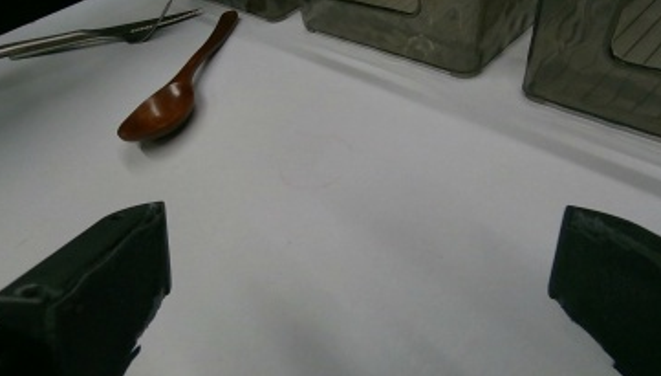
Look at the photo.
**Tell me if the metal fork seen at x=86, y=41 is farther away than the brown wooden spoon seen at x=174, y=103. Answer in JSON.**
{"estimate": true}

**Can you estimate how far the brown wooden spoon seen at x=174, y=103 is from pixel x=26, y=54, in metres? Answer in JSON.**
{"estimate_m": 0.27}

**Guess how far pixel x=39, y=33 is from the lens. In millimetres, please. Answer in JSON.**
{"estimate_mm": 433}

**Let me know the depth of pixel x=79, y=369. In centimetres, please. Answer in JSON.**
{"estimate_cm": 6}

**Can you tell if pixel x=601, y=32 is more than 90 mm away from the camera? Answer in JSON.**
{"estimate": true}

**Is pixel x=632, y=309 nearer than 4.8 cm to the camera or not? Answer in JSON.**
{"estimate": false}

